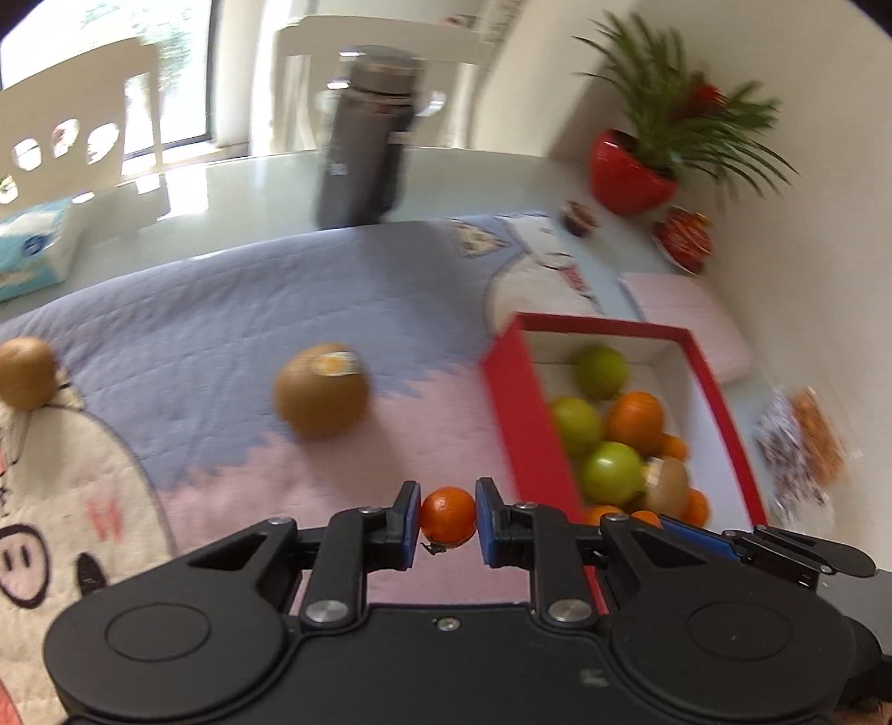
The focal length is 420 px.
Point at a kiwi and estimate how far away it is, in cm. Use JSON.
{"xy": [320, 391], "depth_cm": 24.6}
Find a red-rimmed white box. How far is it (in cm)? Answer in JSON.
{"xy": [528, 371], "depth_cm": 27.5}
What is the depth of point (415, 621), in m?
0.058
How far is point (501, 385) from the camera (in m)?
0.313
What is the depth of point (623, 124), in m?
0.587
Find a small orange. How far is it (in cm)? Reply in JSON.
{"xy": [450, 510], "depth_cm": 12.2}
